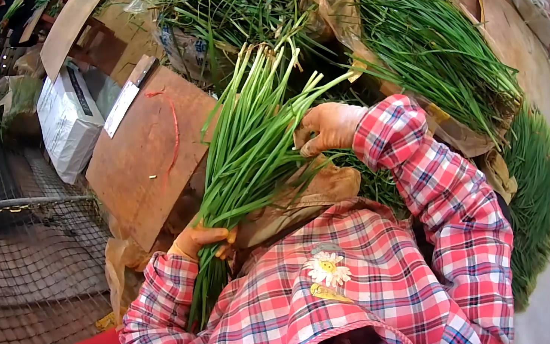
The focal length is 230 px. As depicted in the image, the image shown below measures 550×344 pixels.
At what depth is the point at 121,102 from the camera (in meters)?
0.536

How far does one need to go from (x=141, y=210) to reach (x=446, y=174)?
65.0cm

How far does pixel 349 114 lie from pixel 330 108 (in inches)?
1.10

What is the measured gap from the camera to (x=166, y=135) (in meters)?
0.518

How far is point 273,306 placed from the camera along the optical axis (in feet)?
0.689

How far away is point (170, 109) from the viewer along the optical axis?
513mm

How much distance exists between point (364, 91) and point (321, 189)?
39.6cm

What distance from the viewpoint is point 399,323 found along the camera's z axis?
159 mm

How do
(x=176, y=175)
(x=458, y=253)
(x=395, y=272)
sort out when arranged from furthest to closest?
(x=176, y=175)
(x=395, y=272)
(x=458, y=253)

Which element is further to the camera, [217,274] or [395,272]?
[217,274]

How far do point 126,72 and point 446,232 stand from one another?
50.01 inches

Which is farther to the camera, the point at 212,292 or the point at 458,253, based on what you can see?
the point at 212,292

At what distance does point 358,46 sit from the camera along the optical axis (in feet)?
1.501

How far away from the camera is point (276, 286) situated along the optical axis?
235 millimetres

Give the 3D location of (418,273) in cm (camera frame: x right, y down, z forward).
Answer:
(15.1, 10.6, 18.8)

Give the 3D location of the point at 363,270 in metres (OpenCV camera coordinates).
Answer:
(0.104, 0.116, 0.239)

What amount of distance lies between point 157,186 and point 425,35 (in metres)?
0.727

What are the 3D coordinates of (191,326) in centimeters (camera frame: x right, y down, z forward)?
(-13.2, 24.6, 28.8)

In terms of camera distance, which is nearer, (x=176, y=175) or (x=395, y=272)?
(x=395, y=272)

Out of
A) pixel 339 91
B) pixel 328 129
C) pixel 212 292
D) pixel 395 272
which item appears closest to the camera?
pixel 395 272

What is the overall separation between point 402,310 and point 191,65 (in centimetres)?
71.3

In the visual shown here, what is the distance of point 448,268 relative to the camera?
0.586 feet

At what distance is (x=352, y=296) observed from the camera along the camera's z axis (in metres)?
0.205
